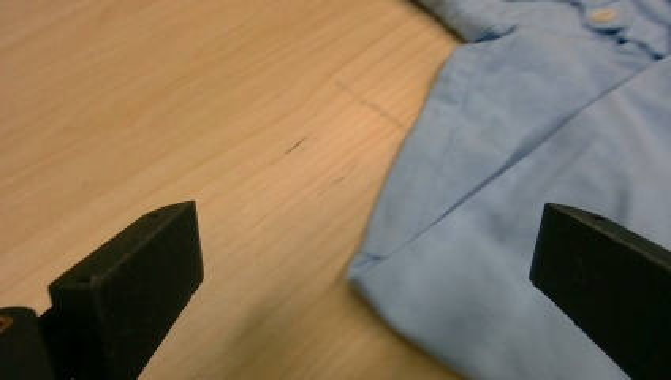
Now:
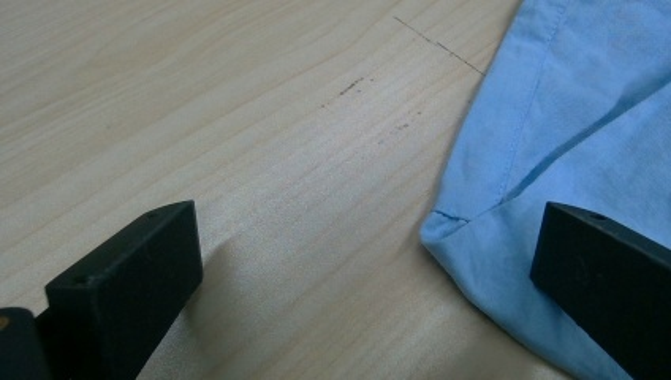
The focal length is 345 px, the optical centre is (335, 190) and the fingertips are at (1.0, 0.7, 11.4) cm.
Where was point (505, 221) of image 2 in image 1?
[417, 260]
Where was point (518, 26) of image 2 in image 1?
[437, 90]
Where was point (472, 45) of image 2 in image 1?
[400, 105]
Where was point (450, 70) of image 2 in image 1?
[381, 128]
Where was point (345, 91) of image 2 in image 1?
[292, 149]
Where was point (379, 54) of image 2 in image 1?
[321, 115]
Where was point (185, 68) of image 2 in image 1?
[154, 131]
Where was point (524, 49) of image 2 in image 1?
[441, 111]
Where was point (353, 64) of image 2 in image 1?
[299, 124]
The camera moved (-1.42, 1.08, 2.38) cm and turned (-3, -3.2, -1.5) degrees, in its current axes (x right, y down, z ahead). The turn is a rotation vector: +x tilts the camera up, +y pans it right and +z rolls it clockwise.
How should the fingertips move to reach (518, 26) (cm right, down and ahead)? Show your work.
Match in image 1: (437, 90)
Lens distortion: small
Corrected for the turn = (437, 90) rotated by (3, 3.2, 1.5) degrees = (463, 71)
Parallax in x = 463 − 518 = -55 px
Pixels from centre = 463 − 335 = 128 px
Depth = (focal length × move right − pixels from centre × move ahead) ÷ parallax = (345 × (-1.42) − 128 × 2.38) ÷ (-55) = (-489.9 − 304.64) ÷ (-55) = -794.54 ÷ (-55) = 14.4 cm
Right of the camera ≈ 7.7 cm
Down from the camera ≈ -7.0 cm
Offset = (right, down, depth) − fingertips = (7.7, -7.0, 14.4) − (1.0, 0.7, 11.4) = (6.7, -7.7, 3.0) cm
Between the fingers? no
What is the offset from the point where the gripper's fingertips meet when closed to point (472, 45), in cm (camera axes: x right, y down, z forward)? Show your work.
Match in image 1: (400, 105)
Lens distortion: small
Corrected for the turn = (400, 105) rotated by (3, 3.2, 1.5) degrees = (424, 86)
Parallax in x = 424 − 472 = -48 px
Pixels from centre = 424 − 335 = 89 px
Depth = (focal length × move right − pixels from centre × move ahead) ÷ parallax = (345 × (-1.42) − 89 × 2.38) ÷ (-48) = (-489.9 − 211.82) ÷ (-48) = -701.72 ÷ (-48) = 14.6 cm
Right of the camera = (x − centre x) × depth ÷ focal length = (472 − 335) × 14.6 ÷ 345 = 5.8 cm
Down from the camera = (y − centre y) × depth ÷ focal length = (45 − 190) × 14.6 ÷ 345 = -6.1 cm
Offset = (right, down, depth) − fingertips = (5.8, -6.1, 14.6) − (1.0, 0.7, 11.4) = (4.8, -6.8, 3.2) cm
Between the fingers? no
